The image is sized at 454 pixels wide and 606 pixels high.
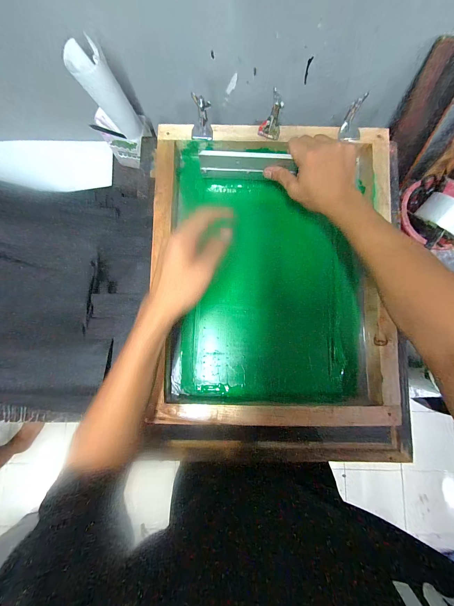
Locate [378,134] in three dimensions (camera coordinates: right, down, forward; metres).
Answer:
(0.269, -0.299, 0.419)

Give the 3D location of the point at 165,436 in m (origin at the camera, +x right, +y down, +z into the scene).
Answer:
(-0.100, 0.218, 0.384)

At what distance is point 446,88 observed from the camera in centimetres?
42.3

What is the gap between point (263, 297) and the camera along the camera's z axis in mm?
441

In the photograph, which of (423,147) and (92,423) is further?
(423,147)

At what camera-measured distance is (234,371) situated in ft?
1.367

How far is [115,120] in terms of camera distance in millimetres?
488

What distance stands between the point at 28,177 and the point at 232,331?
796mm

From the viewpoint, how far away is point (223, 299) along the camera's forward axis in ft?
1.418

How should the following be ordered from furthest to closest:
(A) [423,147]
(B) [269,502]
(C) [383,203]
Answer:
1. (A) [423,147]
2. (C) [383,203]
3. (B) [269,502]

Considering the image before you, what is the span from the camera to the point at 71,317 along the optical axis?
63.1cm

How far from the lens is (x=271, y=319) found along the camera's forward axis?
0.437m

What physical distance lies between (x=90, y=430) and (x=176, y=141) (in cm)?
45.7

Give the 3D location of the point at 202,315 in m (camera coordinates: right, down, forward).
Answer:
(-0.045, 0.022, 0.427)

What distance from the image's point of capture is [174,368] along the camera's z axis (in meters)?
0.416

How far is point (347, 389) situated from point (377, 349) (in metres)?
0.083

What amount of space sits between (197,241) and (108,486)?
0.314 meters

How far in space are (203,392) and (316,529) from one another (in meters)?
0.245

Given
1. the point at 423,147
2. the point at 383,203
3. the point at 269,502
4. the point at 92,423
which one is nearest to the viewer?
the point at 92,423

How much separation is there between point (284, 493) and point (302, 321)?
27.7 cm

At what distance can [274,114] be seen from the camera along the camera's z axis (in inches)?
15.95

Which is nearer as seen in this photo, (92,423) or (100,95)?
(92,423)
